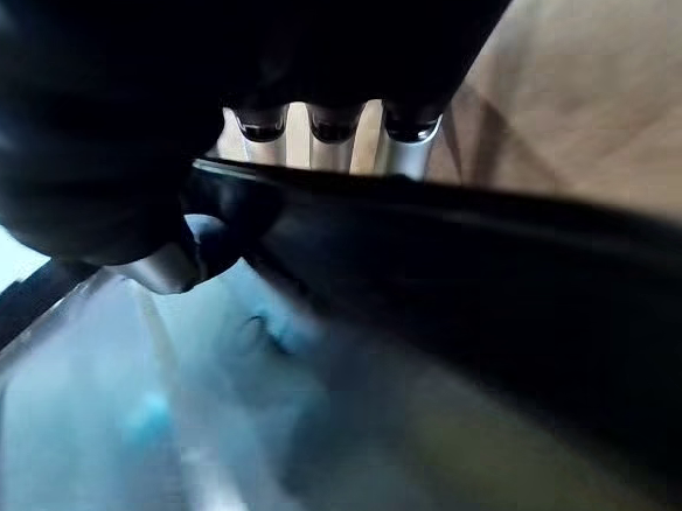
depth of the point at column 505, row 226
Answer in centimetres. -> Somewhere near 7 cm.
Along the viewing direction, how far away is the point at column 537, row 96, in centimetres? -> Close to 11 cm.
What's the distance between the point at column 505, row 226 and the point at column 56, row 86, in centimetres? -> Estimated: 7 cm.
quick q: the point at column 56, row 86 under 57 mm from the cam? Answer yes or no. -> yes
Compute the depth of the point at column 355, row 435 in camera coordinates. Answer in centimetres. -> The camera is 9 cm from the point at column 355, row 435.
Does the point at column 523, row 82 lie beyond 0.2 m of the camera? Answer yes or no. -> no
